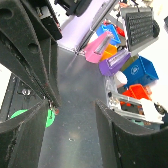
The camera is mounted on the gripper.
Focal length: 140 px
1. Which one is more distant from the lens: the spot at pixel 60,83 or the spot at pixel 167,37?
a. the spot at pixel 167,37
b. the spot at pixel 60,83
a
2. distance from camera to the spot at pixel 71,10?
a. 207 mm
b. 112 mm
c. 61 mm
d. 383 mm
d
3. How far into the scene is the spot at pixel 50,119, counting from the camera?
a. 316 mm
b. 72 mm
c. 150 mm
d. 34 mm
c
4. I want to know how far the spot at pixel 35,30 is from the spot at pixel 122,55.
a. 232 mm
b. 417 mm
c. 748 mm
c
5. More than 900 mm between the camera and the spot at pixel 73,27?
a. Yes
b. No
b
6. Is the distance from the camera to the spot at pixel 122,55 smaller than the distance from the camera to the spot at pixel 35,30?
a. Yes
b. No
b
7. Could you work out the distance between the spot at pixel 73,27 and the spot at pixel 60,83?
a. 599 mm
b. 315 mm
b
